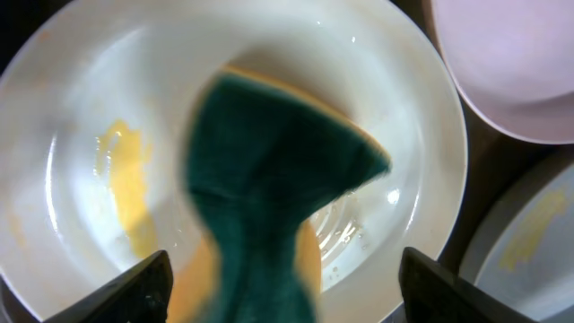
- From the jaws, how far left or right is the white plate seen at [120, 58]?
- 5.6 cm to the left
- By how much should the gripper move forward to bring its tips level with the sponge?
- about 1.5 cm
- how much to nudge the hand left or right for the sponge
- 0.2 cm to the left
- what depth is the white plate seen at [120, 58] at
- about 9.8 cm
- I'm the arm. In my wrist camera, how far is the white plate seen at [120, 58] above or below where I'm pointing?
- 6.1 cm up
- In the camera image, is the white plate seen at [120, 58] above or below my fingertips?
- above
